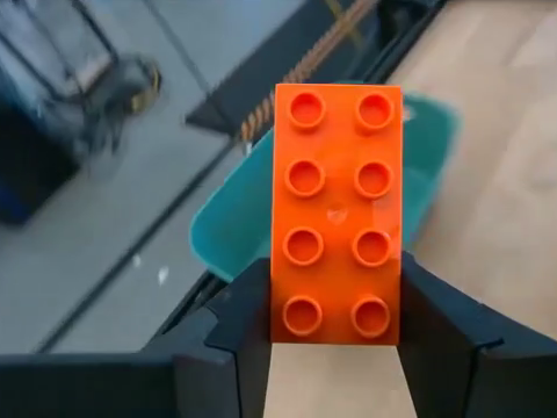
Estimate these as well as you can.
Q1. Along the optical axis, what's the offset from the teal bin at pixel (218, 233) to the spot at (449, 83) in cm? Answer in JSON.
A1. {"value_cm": 10.4}

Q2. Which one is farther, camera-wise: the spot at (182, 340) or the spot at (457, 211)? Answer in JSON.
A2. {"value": "spot at (457, 211)"}

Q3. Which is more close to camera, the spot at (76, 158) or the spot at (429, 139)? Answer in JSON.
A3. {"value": "spot at (429, 139)"}

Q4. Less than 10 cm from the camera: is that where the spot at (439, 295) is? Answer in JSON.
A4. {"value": true}

